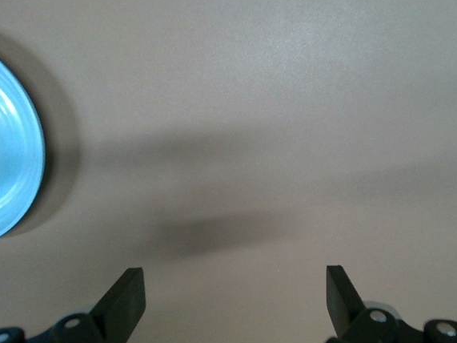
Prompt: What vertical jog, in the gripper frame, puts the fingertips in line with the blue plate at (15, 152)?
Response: 51 millimetres up.

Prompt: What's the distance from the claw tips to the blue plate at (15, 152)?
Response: Approx. 240 millimetres.

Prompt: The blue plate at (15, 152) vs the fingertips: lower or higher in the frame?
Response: Higher.

